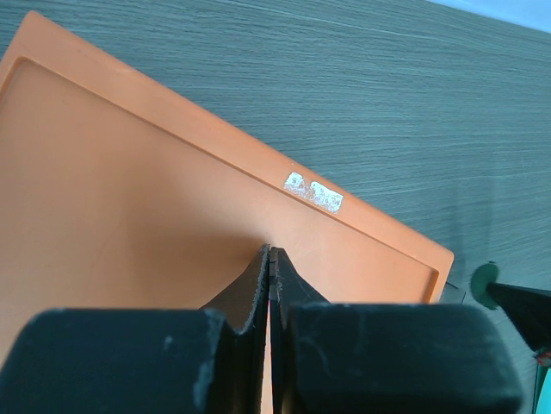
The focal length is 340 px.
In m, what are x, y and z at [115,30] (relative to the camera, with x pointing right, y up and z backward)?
(-0.103, 0.115, -0.215)

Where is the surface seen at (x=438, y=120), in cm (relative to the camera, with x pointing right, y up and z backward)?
(17.3, 9.4, -35.9)

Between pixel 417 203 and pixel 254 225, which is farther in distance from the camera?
pixel 417 203

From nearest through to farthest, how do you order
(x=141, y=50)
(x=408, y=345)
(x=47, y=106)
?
(x=408, y=345) < (x=47, y=106) < (x=141, y=50)

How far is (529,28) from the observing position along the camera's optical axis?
0.40 metres

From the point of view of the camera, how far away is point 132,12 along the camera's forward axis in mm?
217

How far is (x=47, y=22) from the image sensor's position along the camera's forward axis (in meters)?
0.10

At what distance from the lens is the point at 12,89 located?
10.7 centimetres

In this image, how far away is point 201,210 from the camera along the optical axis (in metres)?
0.14

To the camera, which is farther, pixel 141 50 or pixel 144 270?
pixel 141 50

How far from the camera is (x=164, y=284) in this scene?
0.456 feet

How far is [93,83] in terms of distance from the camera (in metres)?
0.11

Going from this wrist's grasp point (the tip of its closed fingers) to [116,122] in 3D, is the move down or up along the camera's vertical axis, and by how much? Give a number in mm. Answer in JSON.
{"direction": "up", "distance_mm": 49}

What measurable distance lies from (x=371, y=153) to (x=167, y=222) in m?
0.24

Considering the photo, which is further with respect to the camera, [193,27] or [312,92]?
[312,92]

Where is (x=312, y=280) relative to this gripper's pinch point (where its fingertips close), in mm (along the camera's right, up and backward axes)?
(21, -16, -14)

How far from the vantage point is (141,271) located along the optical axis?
0.442ft

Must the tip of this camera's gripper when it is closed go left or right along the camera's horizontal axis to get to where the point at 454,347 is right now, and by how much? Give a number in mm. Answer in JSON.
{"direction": "right", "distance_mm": 20}

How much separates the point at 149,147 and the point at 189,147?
15mm

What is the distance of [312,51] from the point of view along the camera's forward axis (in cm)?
27.9

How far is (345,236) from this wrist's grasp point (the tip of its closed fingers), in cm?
3.9

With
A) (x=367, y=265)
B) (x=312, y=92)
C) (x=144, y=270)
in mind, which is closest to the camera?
(x=144, y=270)

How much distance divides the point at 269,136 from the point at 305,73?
61mm

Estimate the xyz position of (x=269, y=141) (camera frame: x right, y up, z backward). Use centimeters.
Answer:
(-0.6, 5.5, -27.5)

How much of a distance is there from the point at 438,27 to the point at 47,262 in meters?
0.39

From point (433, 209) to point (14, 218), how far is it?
0.38 m
